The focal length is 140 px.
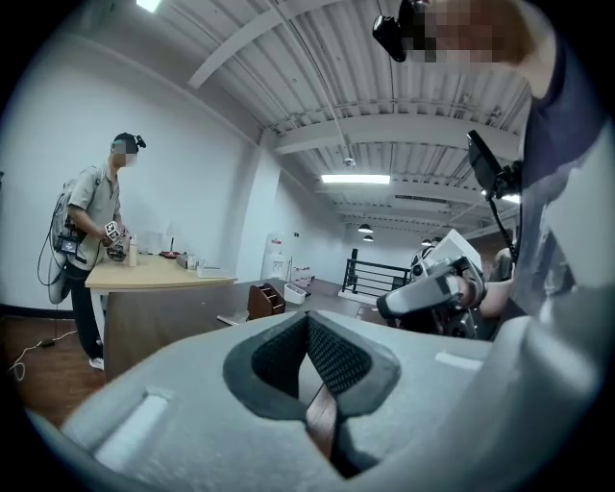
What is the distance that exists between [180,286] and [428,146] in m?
3.378

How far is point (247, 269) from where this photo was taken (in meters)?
2.122

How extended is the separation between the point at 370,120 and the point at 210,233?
2.604 meters

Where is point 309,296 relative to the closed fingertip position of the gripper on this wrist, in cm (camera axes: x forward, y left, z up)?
(89.2, -1.0, -33.1)

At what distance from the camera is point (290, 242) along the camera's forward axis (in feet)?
11.472

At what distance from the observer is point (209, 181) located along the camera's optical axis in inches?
62.61

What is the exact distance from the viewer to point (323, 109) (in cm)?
155.1

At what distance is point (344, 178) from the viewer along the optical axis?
2352 millimetres

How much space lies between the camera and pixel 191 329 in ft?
1.228

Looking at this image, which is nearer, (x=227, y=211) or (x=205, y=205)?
(x=205, y=205)

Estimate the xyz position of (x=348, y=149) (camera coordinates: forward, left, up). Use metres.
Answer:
(1.862, -0.595, 1.360)

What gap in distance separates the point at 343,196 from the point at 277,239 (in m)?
2.916

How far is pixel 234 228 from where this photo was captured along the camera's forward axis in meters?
2.036

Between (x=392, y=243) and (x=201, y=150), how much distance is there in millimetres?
5769

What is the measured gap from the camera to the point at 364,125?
4.967 feet

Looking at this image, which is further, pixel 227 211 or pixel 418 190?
pixel 418 190

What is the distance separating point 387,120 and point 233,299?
244.6 cm

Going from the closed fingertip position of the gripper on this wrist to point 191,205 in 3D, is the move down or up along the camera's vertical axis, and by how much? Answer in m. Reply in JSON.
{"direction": "up", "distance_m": 0.509}

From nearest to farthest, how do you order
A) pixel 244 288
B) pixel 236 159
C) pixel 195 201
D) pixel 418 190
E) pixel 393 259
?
pixel 244 288 → pixel 195 201 → pixel 236 159 → pixel 418 190 → pixel 393 259

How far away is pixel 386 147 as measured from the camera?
2028 millimetres

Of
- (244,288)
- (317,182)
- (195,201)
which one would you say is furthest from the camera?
(317,182)

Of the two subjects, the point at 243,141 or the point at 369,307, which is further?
the point at 369,307

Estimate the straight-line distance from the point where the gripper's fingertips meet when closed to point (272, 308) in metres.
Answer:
0.552

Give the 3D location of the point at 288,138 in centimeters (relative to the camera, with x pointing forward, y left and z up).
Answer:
(207.2, 30.4, 170.3)

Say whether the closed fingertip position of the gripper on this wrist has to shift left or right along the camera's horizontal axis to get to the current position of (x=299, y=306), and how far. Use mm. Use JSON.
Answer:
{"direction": "left", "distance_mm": 55}

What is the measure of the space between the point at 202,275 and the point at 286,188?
2.634m

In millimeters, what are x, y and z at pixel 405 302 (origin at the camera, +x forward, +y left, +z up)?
(116, -92, -56)
